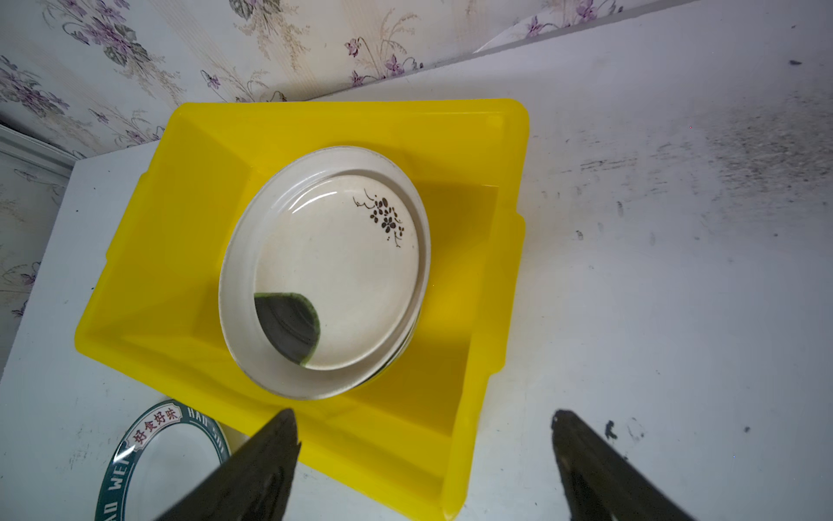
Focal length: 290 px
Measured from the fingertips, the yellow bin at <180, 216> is 37 cm away.
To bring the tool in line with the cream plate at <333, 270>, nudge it left.
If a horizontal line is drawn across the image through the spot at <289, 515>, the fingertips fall above it.
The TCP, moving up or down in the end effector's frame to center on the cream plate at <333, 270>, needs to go 4 cm down.
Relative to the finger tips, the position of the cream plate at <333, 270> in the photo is higher.
